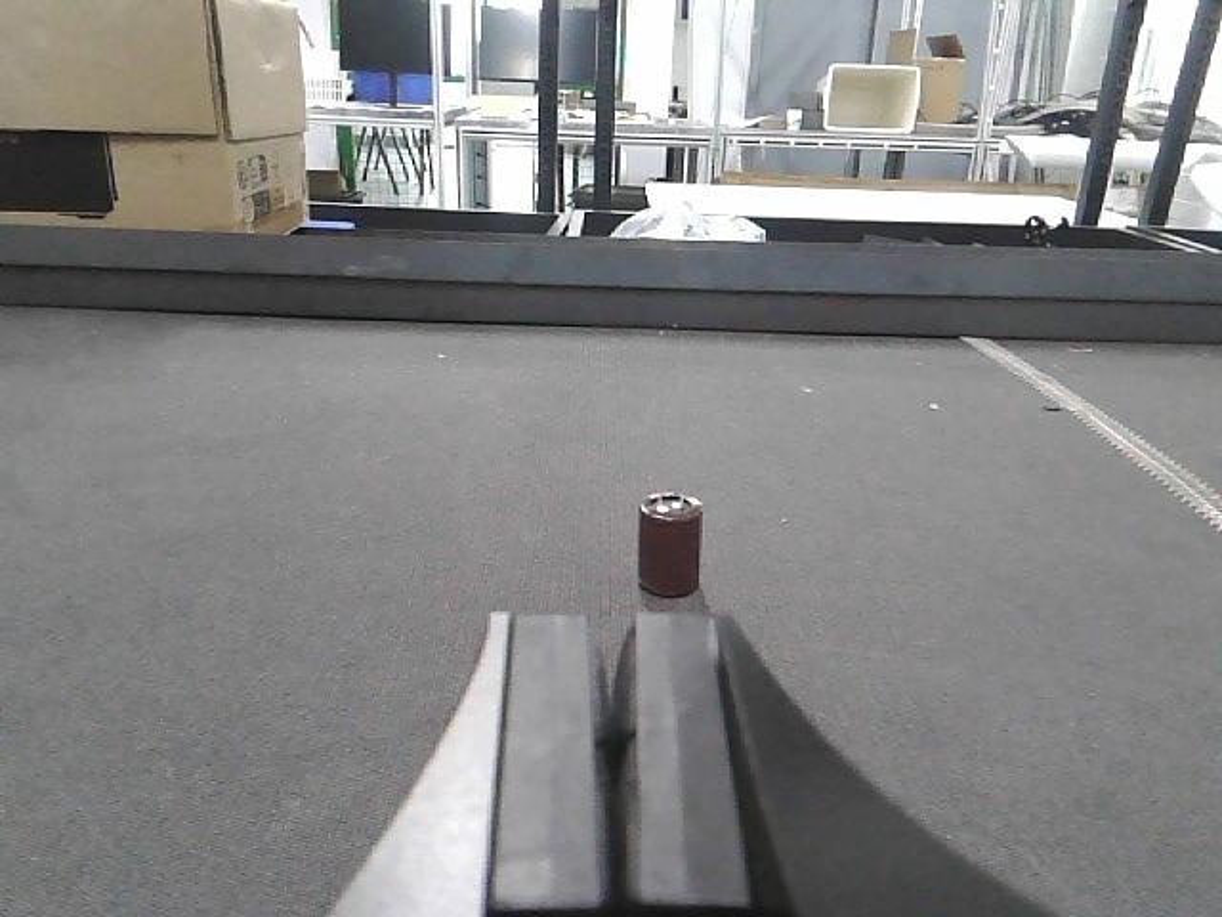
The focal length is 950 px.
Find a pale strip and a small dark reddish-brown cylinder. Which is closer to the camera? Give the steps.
Pale strip: at (1129, 442), depth ~ 67.2 cm
Small dark reddish-brown cylinder: at (671, 543), depth ~ 46.5 cm
Compare the depths: 46.5 < 67.2
Closer to the camera: small dark reddish-brown cylinder
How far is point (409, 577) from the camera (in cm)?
45.4
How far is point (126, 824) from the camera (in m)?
0.304
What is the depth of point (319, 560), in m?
0.468
